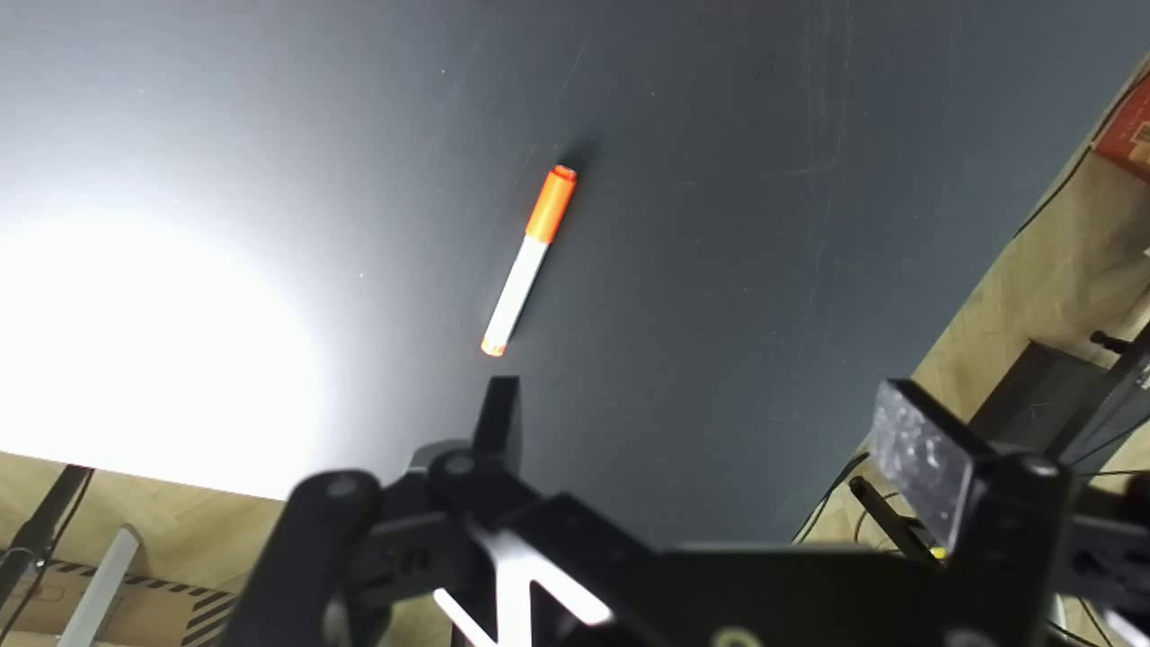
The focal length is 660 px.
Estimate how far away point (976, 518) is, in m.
0.09
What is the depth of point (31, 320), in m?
0.40
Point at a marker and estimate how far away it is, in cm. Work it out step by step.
Position in the image: (552, 200)
Opposite edges: (490, 354), (566, 167)
Apparent span = √((566 − 490)² + (354 − 167)²) = 202 px
True span ≈ 14.0 cm
Depth = focal length × true span / apparent span = 660 × 14.0 / 202 = 45.7 cm
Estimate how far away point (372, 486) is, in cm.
10.9
